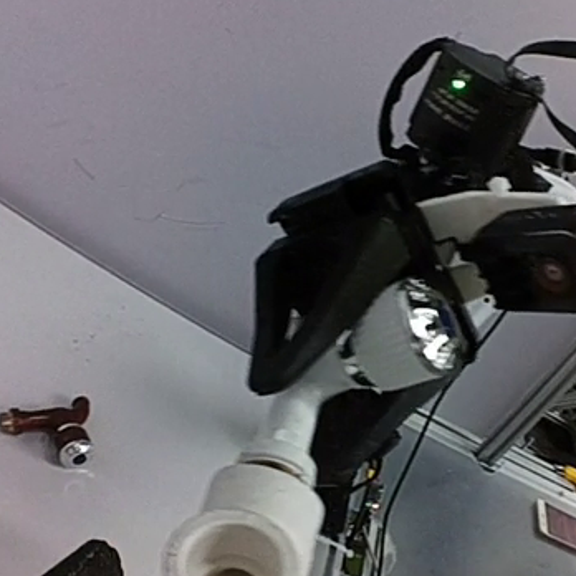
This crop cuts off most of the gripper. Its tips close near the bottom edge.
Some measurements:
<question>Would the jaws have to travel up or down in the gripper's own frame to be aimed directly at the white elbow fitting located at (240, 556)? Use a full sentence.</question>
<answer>For pointing at the white elbow fitting located at (240, 556), the required vertical shift in the tool frame is down.</answer>
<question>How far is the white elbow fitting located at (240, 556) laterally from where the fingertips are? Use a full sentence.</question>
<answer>Centering the tool tip on the white elbow fitting located at (240, 556) calls for a sideways translation of 0.034m left.</answer>
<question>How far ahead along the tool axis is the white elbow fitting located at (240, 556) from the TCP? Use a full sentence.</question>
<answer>Moving straight along its axis, the tool tip reaches the level of the white elbow fitting located at (240, 556) after 0.028m.</answer>
